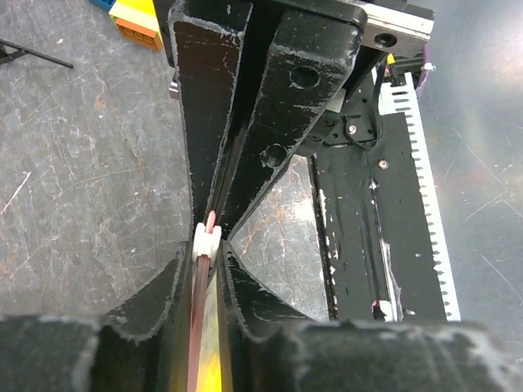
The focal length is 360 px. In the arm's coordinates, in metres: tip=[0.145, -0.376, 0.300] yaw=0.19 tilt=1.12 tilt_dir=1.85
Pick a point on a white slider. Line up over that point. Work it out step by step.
White slider: at (208, 241)
Where the gripper would land: (251, 271)
Gap right in the image ≈ 0.003 m
Gap up in the image ≈ 0.001 m
Image right, in the arm's axes = (cos(yaw), sin(yaw)) = (cos(0.19), sin(0.19)) = (0.982, 0.189)
Image up, in the arm's axes = (-sin(yaw), cos(yaw)) = (-0.189, 0.982)
Move = gap right × image right + gap up × image up = 0.003 × (0.982, 0.189) + 0.001 × (-0.189, 0.982) = (0.003, 0.002) m
Target = tip + move = (0.145, -0.376) + (0.003, 0.002) = (0.148, -0.374) m
Distance to move = √(0.003² + 0.002²) = 0.004 m
Already lined up (within 0.02 m)? 0.004 < 0.02, so yes
